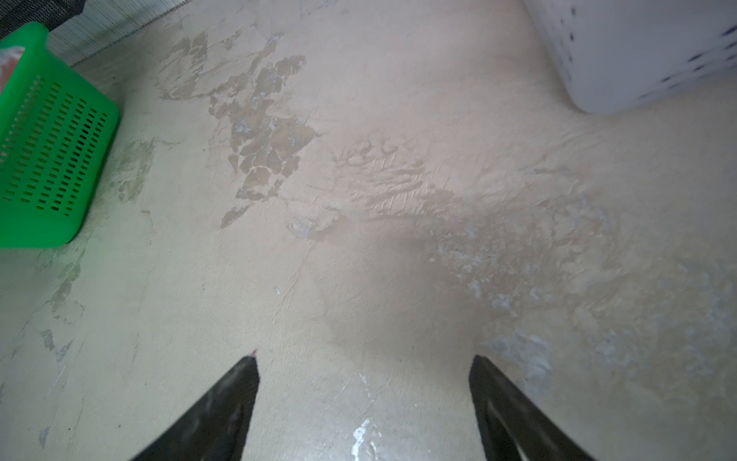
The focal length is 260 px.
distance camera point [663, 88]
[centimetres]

11.7

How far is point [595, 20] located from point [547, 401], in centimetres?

15.0

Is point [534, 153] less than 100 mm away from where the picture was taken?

No.

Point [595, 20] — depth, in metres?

0.093

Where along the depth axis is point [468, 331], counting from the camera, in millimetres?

143

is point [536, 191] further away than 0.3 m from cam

No.

